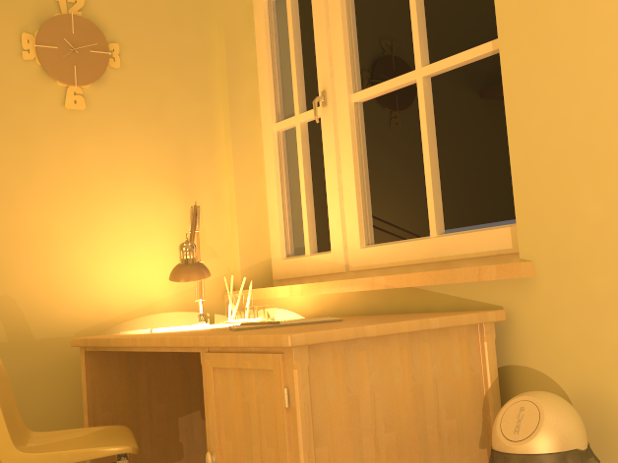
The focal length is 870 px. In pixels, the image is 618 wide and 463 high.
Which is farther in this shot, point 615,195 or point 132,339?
point 132,339

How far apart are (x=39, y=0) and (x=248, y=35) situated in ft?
2.74

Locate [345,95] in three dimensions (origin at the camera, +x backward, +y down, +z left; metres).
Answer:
(-3.10, -0.48, -0.13)

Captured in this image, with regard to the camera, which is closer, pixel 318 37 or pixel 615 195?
pixel 615 195

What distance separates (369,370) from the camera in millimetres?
2063

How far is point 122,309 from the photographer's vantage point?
328 centimetres

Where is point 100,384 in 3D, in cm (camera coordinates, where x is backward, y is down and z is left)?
(-303, 52, 70)

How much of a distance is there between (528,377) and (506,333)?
5.3 inches

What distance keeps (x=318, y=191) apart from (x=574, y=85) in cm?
137

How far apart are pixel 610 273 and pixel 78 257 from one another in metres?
1.94

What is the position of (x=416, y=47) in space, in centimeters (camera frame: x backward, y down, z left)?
(-280, -60, -35)

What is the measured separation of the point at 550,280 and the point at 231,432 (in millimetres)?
880

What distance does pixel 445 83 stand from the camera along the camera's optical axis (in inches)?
107

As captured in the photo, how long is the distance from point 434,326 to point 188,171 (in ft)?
5.35

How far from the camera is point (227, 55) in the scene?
357 cm

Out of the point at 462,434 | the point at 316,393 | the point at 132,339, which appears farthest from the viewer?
the point at 132,339

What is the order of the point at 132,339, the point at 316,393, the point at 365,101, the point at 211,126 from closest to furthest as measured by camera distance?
the point at 316,393 < the point at 132,339 < the point at 365,101 < the point at 211,126

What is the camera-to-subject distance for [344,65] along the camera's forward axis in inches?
122

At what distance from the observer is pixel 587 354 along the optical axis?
2096mm

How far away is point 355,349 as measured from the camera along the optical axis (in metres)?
2.05

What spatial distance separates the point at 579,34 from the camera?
2087mm

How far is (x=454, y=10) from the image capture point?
2.67 meters
